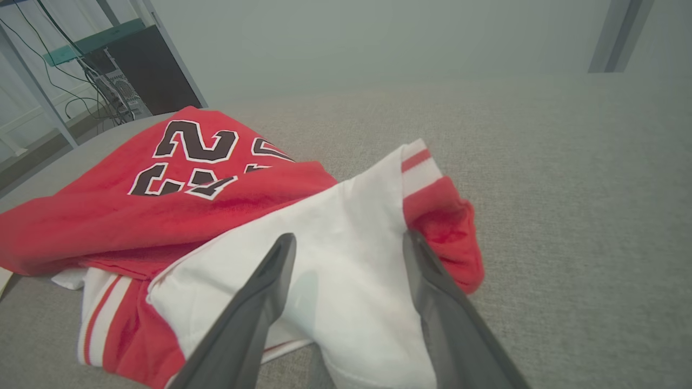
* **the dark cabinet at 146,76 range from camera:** 100.1 cm.
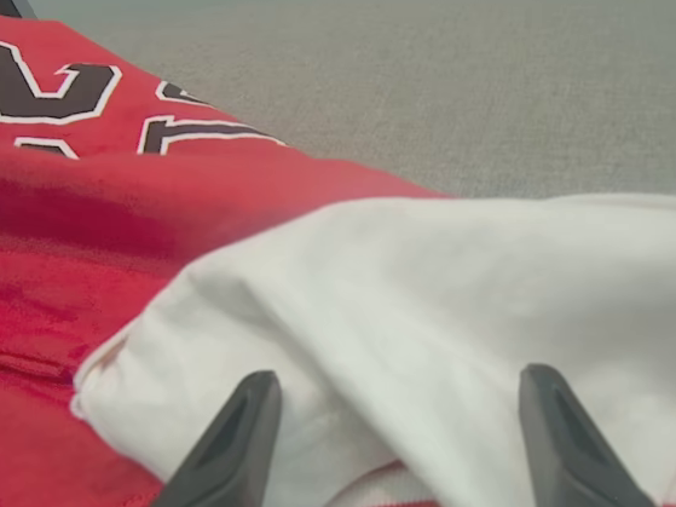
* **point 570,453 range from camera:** 7.8 cm.
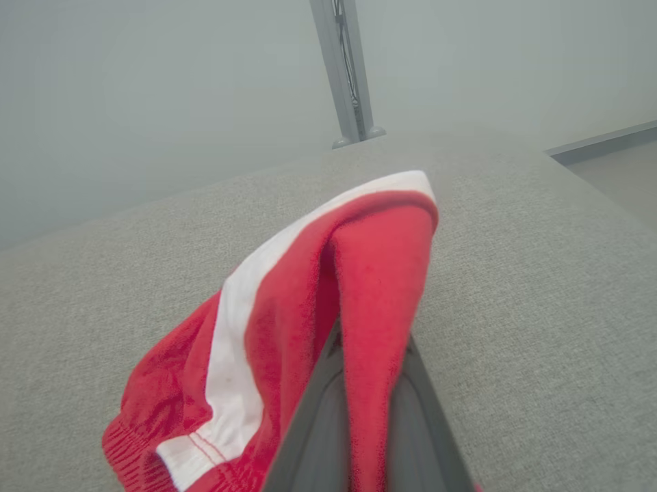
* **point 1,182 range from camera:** 58.5 cm.
